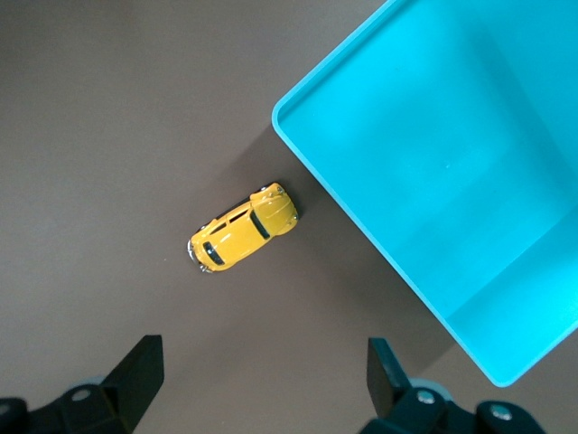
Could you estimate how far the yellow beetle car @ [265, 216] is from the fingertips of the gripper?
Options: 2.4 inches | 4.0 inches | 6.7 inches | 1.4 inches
6.7 inches
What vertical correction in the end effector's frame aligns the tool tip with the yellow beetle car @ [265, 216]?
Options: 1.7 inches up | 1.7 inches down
1.7 inches up
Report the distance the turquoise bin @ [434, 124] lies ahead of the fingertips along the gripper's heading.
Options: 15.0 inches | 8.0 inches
8.0 inches
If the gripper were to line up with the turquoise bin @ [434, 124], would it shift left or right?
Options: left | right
right
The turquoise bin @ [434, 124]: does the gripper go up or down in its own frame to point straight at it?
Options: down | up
up
